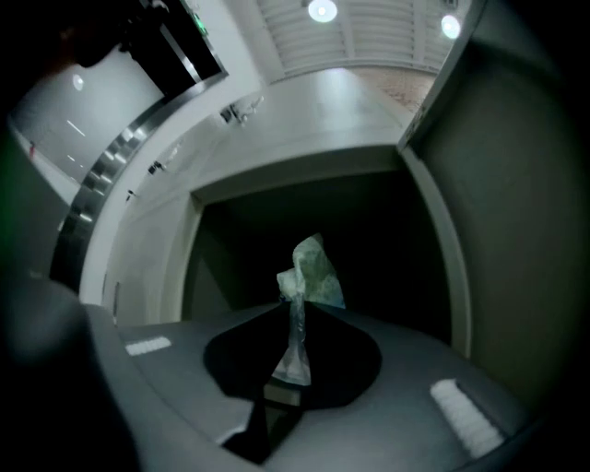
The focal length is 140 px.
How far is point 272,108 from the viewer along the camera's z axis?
169 mm

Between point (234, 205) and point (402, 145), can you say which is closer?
point (402, 145)

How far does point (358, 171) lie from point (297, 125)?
79mm

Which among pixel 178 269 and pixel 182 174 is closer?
pixel 178 269

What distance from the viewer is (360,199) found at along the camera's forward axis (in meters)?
0.14

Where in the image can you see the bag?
(313, 270)

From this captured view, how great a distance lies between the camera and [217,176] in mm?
130

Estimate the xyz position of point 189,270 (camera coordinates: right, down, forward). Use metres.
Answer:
(-0.120, 0.041, 0.131)

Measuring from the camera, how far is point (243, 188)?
0.13m

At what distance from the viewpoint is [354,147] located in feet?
0.30

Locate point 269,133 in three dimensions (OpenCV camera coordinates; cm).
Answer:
(-2.9, -11.0, 13.2)

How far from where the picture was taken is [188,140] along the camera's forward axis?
291 mm

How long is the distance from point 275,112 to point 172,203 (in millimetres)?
190

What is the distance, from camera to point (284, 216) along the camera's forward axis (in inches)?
6.77

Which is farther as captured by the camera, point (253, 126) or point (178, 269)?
point (253, 126)

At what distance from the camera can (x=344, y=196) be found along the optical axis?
135 mm

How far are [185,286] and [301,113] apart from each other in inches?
9.16

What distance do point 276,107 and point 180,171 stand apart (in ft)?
0.64
